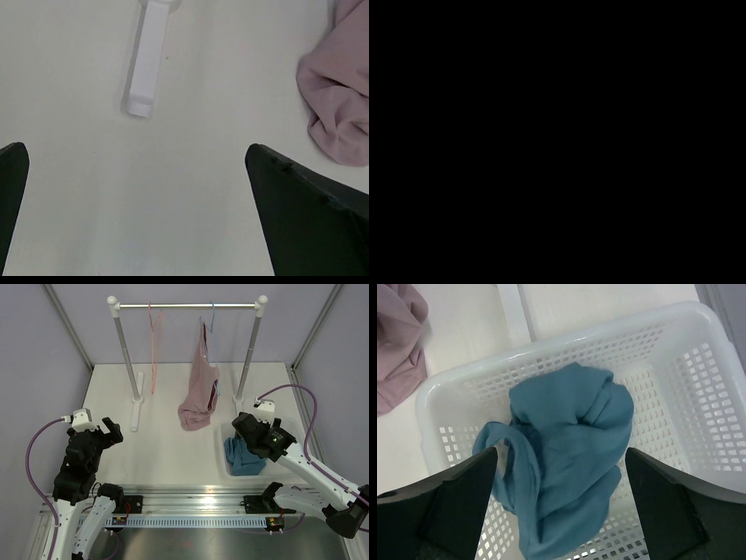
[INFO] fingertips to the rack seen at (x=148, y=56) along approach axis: 10 inches.
